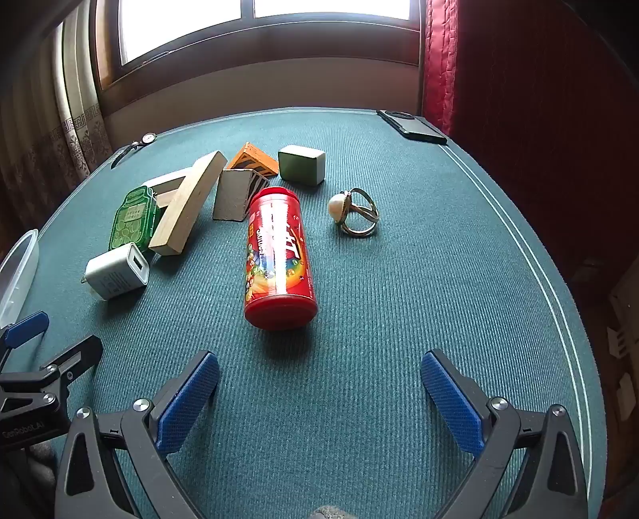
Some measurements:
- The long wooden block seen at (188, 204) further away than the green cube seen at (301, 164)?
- No.
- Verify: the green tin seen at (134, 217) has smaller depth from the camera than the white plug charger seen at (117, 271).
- No.
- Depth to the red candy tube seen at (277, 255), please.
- That's 12 centimetres.
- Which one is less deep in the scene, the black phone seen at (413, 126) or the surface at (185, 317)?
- Looks like the surface at (185, 317).
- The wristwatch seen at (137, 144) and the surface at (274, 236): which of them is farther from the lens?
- The wristwatch seen at (137, 144), it's more distant.
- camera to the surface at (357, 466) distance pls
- 8 centimetres or so.
